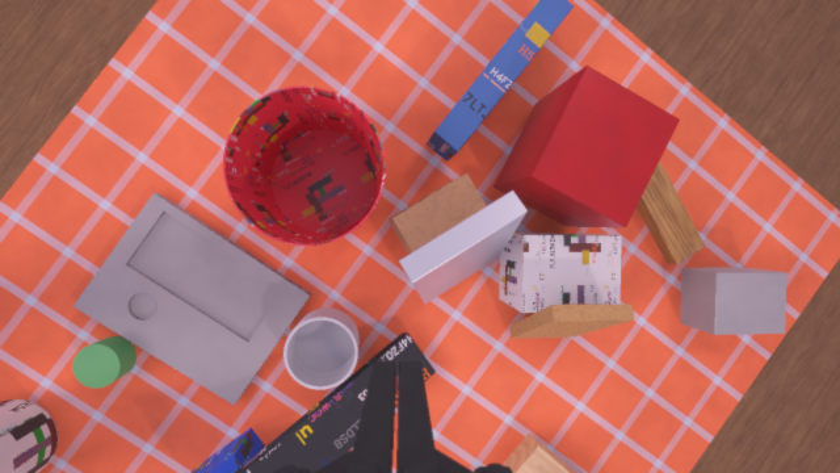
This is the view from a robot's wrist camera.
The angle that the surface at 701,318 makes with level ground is 90°.
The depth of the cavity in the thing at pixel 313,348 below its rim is 4 cm.
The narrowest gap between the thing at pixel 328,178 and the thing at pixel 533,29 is 5 cm.
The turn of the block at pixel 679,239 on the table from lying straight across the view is 59°.
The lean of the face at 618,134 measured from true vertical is 90°.
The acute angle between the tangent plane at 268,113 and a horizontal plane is 89°.
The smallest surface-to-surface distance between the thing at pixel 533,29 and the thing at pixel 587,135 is 3 cm.
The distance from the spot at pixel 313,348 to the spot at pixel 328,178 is 15 cm.
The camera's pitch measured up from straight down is 6°.
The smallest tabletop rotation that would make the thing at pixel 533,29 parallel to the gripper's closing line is 52°.
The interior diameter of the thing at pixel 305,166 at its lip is 10 cm.
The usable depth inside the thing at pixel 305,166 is 10 cm.
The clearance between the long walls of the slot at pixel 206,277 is 5 cm.
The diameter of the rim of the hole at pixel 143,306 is 2 cm.
